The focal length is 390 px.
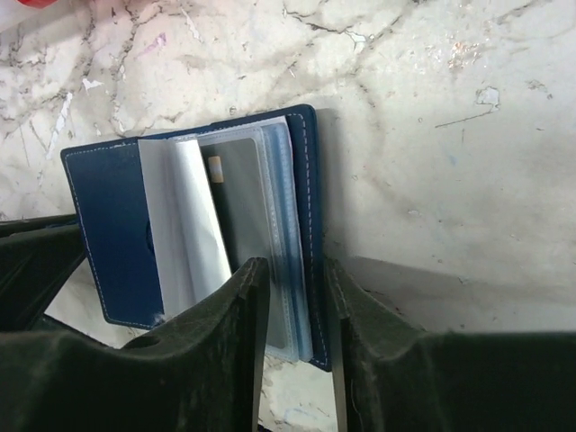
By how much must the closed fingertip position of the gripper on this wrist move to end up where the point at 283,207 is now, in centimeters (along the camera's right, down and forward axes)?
(-0.5, -2.3, 0.1)

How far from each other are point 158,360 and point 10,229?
0.225 m

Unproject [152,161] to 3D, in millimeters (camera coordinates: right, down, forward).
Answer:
(-58, -24, 172)

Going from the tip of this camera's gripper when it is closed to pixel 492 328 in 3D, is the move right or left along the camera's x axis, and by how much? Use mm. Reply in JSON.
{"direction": "right", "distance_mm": 66}

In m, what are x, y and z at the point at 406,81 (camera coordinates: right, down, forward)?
(0.039, -0.045, 0.127)

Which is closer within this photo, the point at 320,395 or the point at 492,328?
the point at 492,328

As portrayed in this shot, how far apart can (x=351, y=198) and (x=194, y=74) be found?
94 millimetres

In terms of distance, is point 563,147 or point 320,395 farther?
point 320,395

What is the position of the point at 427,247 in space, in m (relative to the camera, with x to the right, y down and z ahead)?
(0.049, 0.011, 0.135)

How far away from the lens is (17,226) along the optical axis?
0.228m

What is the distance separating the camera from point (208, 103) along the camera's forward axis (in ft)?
0.588

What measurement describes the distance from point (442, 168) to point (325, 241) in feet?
0.179

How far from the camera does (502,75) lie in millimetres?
111

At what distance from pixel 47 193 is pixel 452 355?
1.029 feet

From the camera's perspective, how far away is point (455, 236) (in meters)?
0.128

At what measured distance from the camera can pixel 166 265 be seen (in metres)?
0.183

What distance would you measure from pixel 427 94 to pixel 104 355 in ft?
0.386

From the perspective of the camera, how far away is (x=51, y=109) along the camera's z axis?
0.843 feet

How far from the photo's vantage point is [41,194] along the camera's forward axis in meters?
0.289

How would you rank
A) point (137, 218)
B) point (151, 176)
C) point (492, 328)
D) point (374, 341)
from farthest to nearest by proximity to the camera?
point (137, 218), point (151, 176), point (492, 328), point (374, 341)

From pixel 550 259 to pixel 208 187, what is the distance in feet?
0.420

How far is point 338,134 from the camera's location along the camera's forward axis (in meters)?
0.145

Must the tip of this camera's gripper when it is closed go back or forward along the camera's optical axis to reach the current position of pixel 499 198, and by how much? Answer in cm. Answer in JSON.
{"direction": "back", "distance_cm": 3.1}

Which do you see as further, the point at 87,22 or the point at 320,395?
the point at 87,22

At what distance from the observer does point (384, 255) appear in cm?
14.5

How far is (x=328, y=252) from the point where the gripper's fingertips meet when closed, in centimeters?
1.7

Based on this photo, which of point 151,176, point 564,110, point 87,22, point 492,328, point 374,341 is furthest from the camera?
point 87,22
